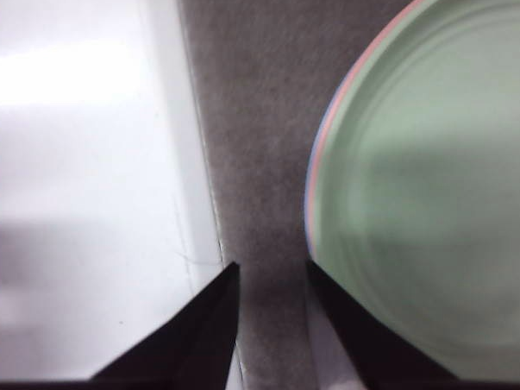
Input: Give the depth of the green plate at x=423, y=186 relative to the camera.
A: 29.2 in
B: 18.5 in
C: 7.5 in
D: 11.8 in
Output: C
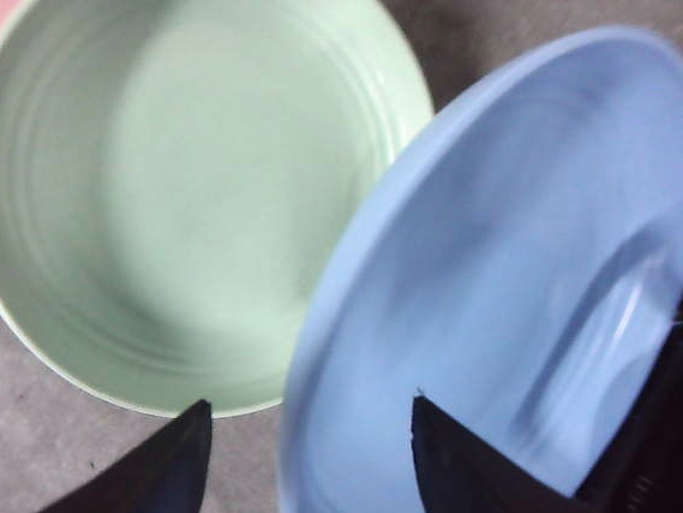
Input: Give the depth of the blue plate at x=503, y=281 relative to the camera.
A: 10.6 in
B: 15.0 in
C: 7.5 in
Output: C
